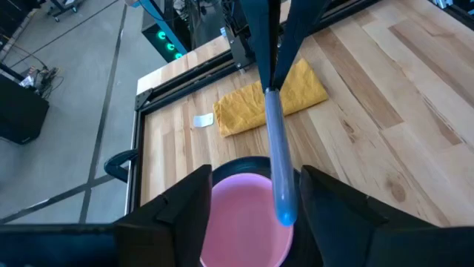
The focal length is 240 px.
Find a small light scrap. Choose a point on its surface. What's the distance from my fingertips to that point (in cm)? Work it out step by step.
Where the fingertips would meet: at (261, 177), depth ≈ 11.0 cm
Small light scrap: at (203, 121), depth ≈ 57.6 cm
Ahead = object depth - fingertip depth = 57.6 - 11.0 = 46.6 cm
Right of the fingertips ≈ -9.5 cm
Down from the fingertips ≈ -5.4 cm
Distance = √(ahead² + right² + down²) = √(46.6² + (-9.5)² + (-5.4)²) = 47.9 cm
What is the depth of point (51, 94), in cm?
320.0
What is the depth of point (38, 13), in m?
4.99
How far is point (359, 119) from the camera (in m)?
0.42
